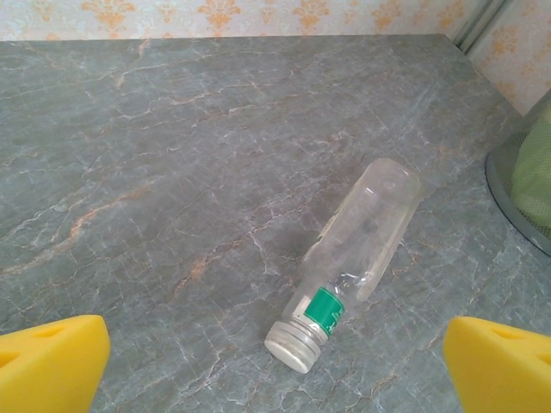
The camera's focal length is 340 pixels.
From the tips of the fingers, how far forward along the approach axis is the white cap, in inches?
=> 4.2
In the tool frame, what's the up-or-down component of the offset to the white cap from the tool axis, in inches? Use signs: + is down.
=> 4.8
Please check if the fingers are aligned to the label within 2 inches.
=> no
How much distance separates the camera from the label, in inches?
=> 10.0
